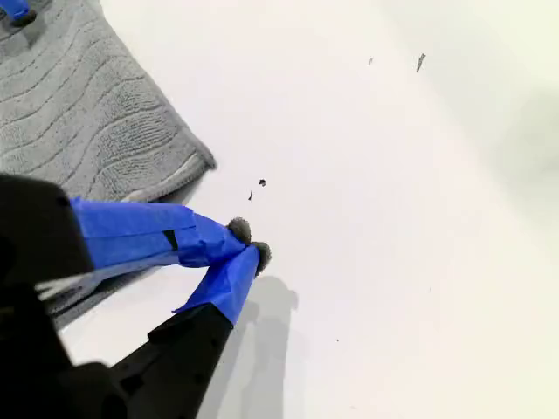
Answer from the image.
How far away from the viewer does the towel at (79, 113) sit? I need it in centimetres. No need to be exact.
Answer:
24 centimetres
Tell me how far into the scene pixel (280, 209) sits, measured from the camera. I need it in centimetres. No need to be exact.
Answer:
17 centimetres
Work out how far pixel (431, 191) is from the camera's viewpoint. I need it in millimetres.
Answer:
152 millimetres
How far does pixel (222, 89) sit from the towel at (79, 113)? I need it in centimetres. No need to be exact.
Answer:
9 centimetres
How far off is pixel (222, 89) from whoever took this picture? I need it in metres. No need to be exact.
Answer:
0.21 metres
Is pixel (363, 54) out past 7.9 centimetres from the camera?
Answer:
Yes
